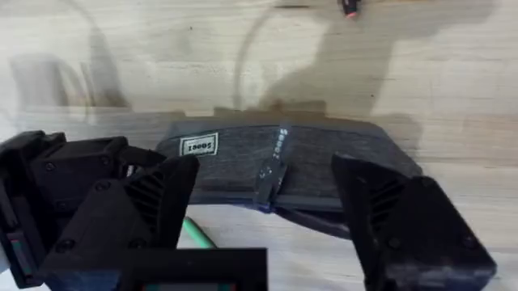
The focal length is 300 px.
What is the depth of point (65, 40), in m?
0.297
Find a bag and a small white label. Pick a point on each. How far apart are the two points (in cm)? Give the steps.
Bag: at (324, 162), depth ≈ 22.2 cm
Small white label: at (199, 145), depth ≈ 25.5 cm
Gap in the image plane ≈ 10.2 cm
Depth gap = 25.5 - 22.2 = 3.3 cm
Straight-line distance = √(gap in the image plane² + depth gap²) = √(10.2² + 3.3²) = 10.7 cm
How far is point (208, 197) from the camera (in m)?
0.212
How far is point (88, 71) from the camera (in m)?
0.303
